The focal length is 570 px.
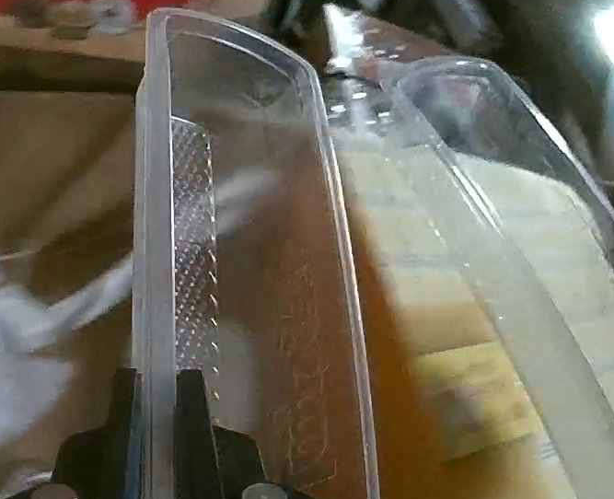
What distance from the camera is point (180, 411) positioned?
0.340 feet

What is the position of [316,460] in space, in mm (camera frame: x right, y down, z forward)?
(5, 63, 165)

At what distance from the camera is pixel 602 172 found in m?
0.689

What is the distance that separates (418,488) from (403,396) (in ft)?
0.111

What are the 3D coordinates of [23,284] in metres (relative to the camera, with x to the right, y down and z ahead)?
(-0.113, 0.015, 0.208)

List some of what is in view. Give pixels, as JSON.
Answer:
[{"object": "long clear plastic tray", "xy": [252, 276]}]

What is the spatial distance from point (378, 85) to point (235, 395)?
0.634 m

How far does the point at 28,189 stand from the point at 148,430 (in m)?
0.171

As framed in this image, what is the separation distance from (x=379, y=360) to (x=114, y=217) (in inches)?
5.71

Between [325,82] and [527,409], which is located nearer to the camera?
[527,409]

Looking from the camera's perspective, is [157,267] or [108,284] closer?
[157,267]

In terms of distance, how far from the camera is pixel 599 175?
27.17 inches

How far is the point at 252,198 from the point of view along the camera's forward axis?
0.195 metres

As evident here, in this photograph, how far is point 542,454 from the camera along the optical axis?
10.05 inches

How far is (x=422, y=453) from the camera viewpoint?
7.40 inches

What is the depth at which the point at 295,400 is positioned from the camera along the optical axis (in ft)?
0.576

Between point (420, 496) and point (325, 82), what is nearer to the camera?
point (420, 496)

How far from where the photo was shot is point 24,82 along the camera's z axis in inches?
21.82
